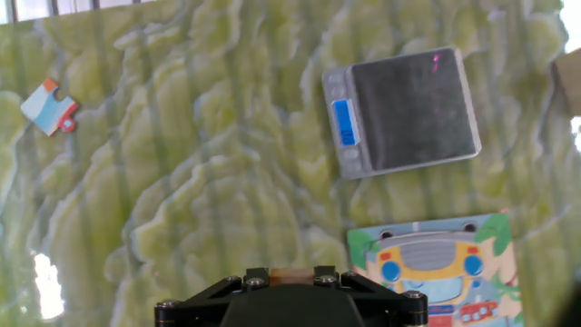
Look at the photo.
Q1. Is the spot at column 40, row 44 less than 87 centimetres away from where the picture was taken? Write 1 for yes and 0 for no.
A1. 1

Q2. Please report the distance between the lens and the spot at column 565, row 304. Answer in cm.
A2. 38.3 centimetres

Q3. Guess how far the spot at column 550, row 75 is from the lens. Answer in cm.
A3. 39.3 centimetres

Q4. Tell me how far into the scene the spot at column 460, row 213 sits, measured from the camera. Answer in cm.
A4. 38.7 centimetres

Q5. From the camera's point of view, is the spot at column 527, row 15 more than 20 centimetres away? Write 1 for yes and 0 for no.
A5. 1

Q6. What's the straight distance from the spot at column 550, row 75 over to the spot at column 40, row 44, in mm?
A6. 488 millimetres

